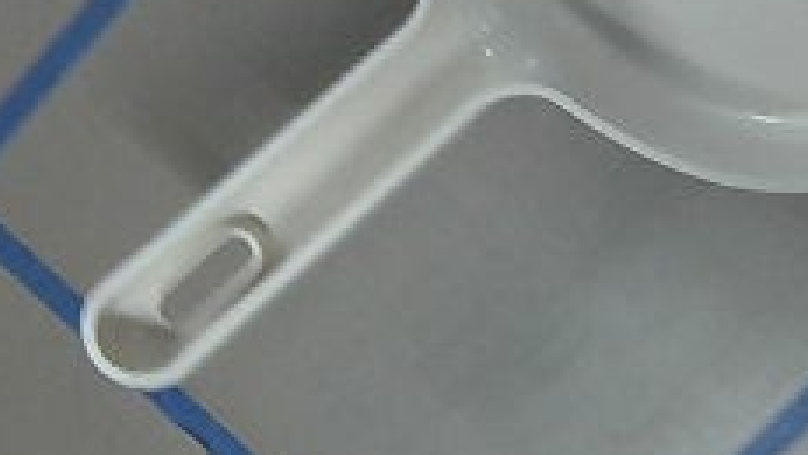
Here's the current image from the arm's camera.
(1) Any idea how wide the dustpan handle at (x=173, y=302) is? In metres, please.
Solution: Around 0.030 metres across.
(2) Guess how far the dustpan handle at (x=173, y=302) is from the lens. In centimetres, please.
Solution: Maybe 41.0 centimetres.
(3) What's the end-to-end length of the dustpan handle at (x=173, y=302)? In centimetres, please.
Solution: Probably 14.1 centimetres.
